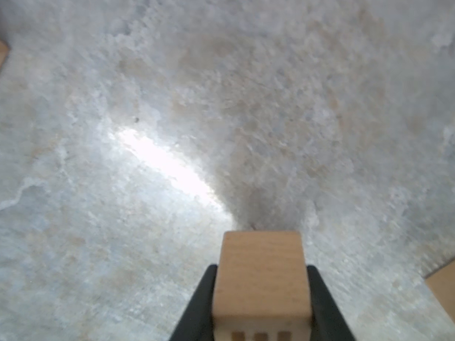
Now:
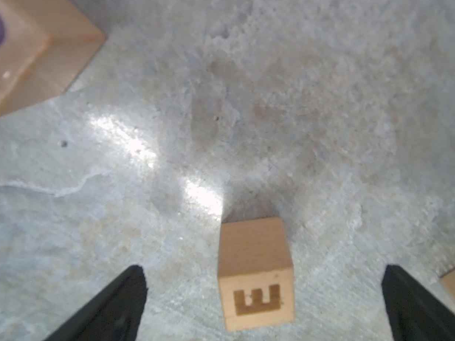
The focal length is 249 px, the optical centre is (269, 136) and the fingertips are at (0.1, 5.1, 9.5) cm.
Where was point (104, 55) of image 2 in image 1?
[12, 66]
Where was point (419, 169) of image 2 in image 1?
[374, 157]
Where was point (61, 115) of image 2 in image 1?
out of view
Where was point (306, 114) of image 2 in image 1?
[231, 107]
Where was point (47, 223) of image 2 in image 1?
out of view
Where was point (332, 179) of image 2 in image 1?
[275, 175]
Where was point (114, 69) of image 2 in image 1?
[24, 79]
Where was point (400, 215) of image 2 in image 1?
[363, 211]
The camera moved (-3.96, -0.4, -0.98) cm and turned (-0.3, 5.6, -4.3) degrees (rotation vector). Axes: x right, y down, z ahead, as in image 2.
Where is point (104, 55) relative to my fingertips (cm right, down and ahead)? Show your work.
Match in image 1: (12, 66)
Lens distortion: small
Without the rotation = (12, 66) rotated by (0.3, -5.6, 4.3) degrees = (-38, 34)
Disparity in x = -38 − 104 = -142 px
Pixels from centre = -38 − 269 = -307 px
Depth = (focal length × move right − pixels from centre × move ahead) ÷ disparity = (249 × (-3.96) − (-307) × (-0.98)) ÷ (-142) = (-986.04 − 300.86) ÷ (-142) = -1286.9 ÷ (-142) = 9.1 cm
Right of the camera ≈ -6.0 cm
Down from the camera ≈ -2.8 cm
Offset = (right, down, depth) − fingertips = (-6.0, -2.8, 9.1) − (0.1, 5.1, 9.5) = (-6.1, -7.9, -0.4) cm
If I closed now, would that point be between the fingertips? no
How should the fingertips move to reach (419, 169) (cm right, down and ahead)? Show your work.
Match in image 1: (374, 157)
Lens distortion: small
Without the rotation = (374, 157) rotated by (0.3, -5.6, 4.3) degrees = (345, 162)
Disparity in x = 345 − 419 = -74 px
Pixels from centre = 345 − 269 = 76 px
Depth = (focal length × move right − pixels from centre × move ahead) ÷ disparity = (249 × (-3.96) − 76 × (-0.98)) ÷ (-74) = (-986.04 − (-74.48)) ÷ (-74) = -911.56 ÷ (-74) = 12.3 cm
Right of the camera ≈ 7.5 cm
Down from the camera ≈ 1.5 cm
Offset = (right, down, depth) − fingertips = (7.5, 1.5, 12.3) − (0.1, 5.1, 9.5) = (7.4, -3.6, 2.8) cm
If I closed now, would that point be between the fingertips? no
